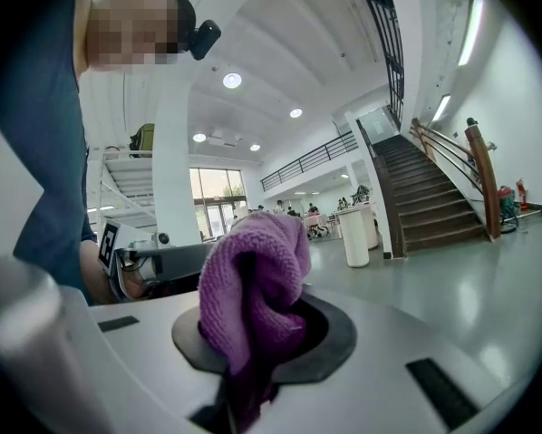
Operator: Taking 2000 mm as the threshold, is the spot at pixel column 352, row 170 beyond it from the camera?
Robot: Yes
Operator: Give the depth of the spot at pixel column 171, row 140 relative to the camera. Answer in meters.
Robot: Roughly 0.772 m.
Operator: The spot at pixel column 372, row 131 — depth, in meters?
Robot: About 4.804 m.
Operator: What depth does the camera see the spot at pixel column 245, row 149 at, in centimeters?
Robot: The camera is 691.5 cm from the spot at pixel column 245, row 149.
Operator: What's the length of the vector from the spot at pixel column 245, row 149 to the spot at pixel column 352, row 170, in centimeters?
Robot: Roughly 541.0 cm in a straight line.
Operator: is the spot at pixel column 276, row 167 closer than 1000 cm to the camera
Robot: Yes
